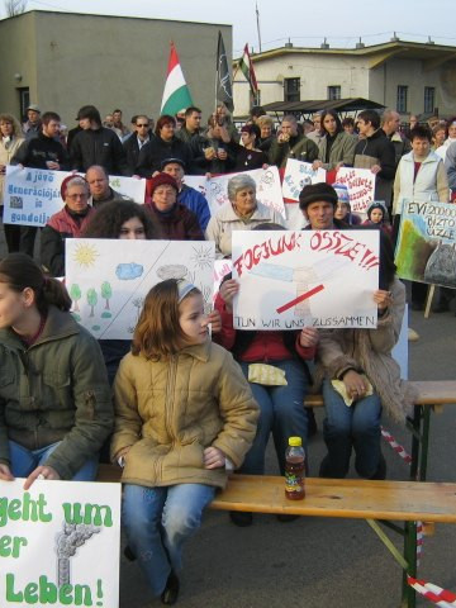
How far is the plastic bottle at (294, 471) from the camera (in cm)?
350.6
